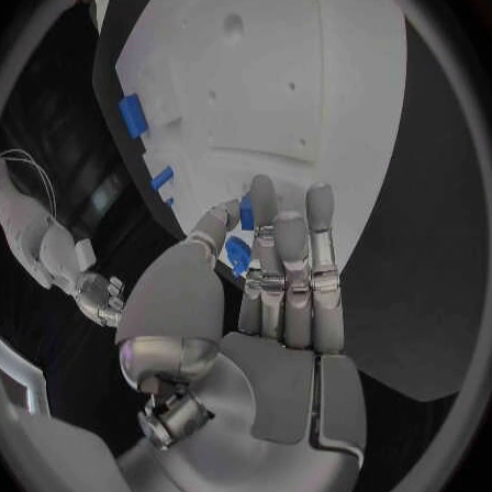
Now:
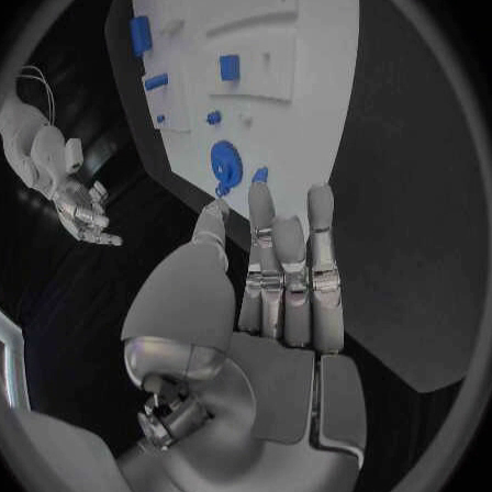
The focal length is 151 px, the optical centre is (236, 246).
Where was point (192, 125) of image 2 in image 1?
[203, 214]
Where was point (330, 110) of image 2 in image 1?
[339, 249]
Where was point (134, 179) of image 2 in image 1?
[141, 217]
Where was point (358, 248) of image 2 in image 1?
[358, 323]
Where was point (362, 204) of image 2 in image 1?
[362, 302]
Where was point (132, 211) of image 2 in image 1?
[143, 251]
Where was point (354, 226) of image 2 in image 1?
[354, 312]
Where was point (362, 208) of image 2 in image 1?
[361, 303]
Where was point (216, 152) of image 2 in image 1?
[232, 249]
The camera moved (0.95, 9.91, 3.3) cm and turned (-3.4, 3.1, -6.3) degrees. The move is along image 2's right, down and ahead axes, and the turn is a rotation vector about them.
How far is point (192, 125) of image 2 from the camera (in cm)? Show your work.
In image 1: (203, 214)
Lens distortion: too large to triangulate
Depth ≈ 22.3 cm
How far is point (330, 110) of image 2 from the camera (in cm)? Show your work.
In image 1: (339, 249)
Lens distortion: too large to triangulate
Depth ≈ 9.5 cm
